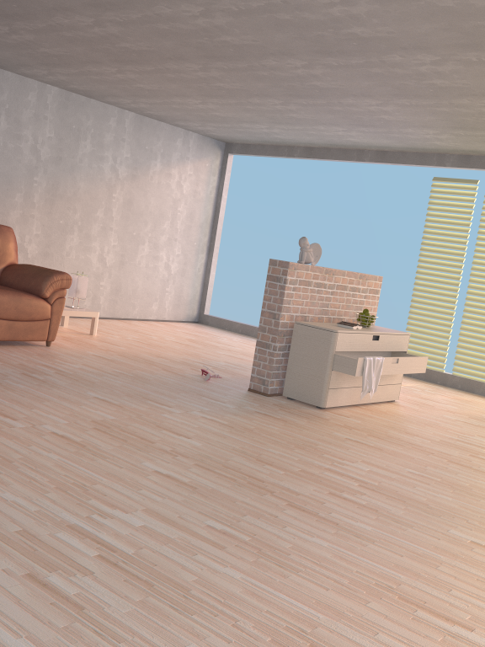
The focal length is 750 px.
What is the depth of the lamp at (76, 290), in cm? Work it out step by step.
Edge pixels: (78, 273), (74, 307)
Real size ~ 35.0 cm
Size in pixels = sqrt((78 - 74)**2 + (307 - 273)**2) = 34 px
Depth = focal length * real size / size in pixels = 750 * 35.0 / 34 = 772.1 cm
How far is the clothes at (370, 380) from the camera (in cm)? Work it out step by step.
Edge pixels: (377, 356), (372, 398)
Real size ~ 32.1 cm
Size in pixels = sqrt((377 - 372)**2 + (398 - 356)**2) = 42 px
Depth = focal length * real size / size in pixels = 750 * 32.1 / 42 = 573.2 cm
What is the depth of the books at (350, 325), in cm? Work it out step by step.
Edge pixels: (337, 323), (362, 327)
Real size ~ 20.2 cm
Size in pixels = sqrt((362 - 337)**2 + (327 - 323)**2) = 25 px
Depth = focal length * real size / size in pixels = 750 * 20.2 / 25 = 606.0 cm
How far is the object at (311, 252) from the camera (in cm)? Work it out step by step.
Edge pixels: (304, 236), (304, 264)
Real size ~ 22.3 cm
Size in pixels = 264 - 236 = 28 px
Depth = focal length * real size / size in pixels = 750 * 22.3 / 28 = 597.3 cm
